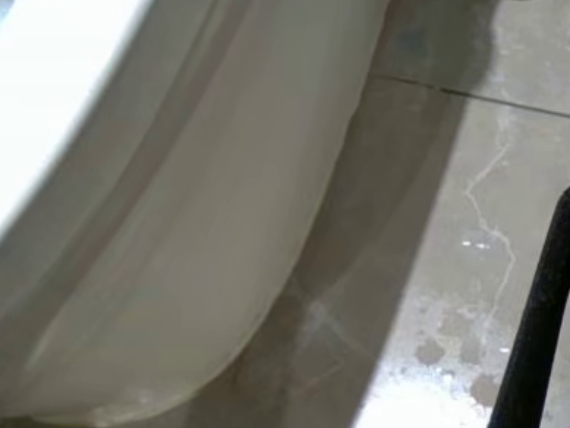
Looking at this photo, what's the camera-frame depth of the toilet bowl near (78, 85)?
0.349 meters.
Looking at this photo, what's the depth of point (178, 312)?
0.615 meters.
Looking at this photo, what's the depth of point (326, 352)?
0.713 meters.
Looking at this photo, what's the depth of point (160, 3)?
0.366 meters.
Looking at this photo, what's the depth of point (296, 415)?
0.702 meters.
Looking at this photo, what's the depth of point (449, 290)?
0.708 meters.
